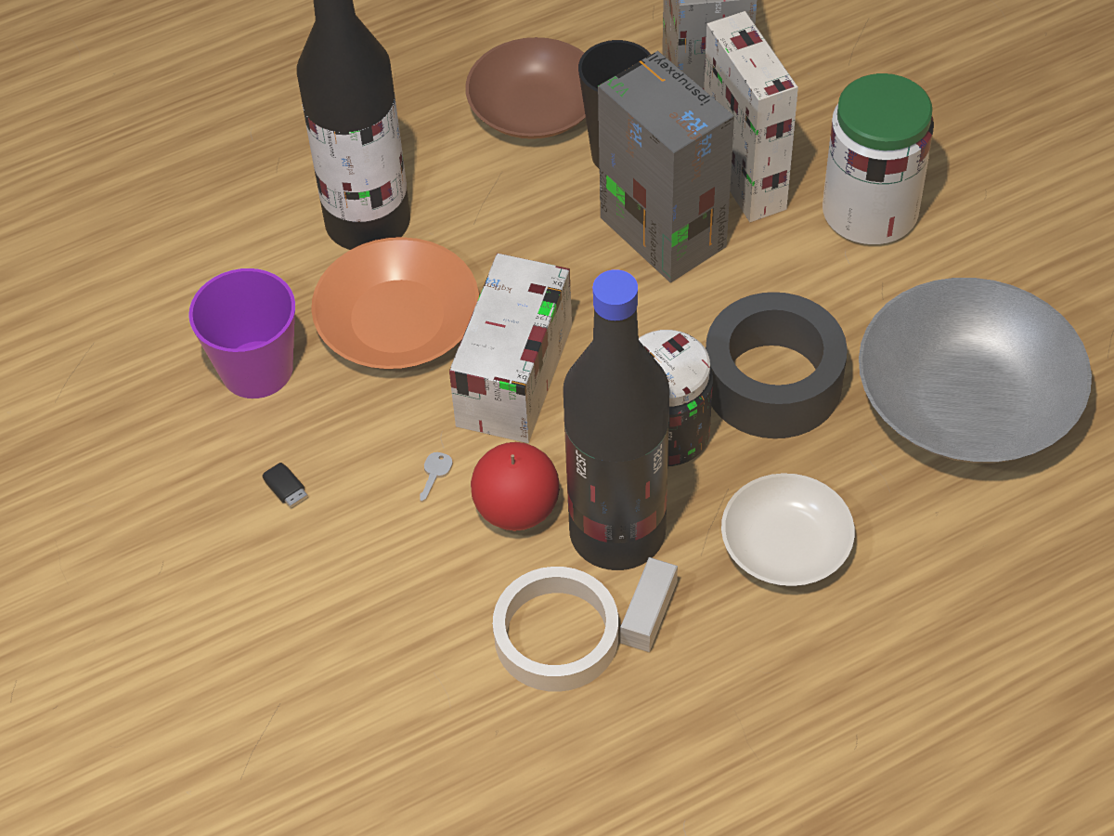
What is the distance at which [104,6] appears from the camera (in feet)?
6.454

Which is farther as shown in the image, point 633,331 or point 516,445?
point 516,445

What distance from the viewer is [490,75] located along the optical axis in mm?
1877

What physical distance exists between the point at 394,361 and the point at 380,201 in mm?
145

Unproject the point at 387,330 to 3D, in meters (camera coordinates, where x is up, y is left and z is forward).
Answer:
(0.074, 0.143, 1.723)

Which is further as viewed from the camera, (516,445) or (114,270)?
(114,270)

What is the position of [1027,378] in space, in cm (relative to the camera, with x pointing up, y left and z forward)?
(3.2, -38.4, 167.2)

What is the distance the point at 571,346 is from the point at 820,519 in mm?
264

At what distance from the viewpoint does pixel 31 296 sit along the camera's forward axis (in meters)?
1.761

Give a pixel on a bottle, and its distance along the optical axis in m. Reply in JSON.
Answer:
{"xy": [616, 436], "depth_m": 1.437}

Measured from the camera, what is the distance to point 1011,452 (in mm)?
1613

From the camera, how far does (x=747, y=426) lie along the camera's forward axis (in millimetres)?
1648

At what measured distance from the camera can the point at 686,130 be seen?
1.628 metres

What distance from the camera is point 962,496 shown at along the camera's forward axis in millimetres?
1615

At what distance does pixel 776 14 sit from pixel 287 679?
812 mm

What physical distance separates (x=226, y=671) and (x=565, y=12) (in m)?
0.747

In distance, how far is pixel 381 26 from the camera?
6.365 ft

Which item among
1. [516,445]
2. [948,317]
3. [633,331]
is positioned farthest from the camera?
[948,317]
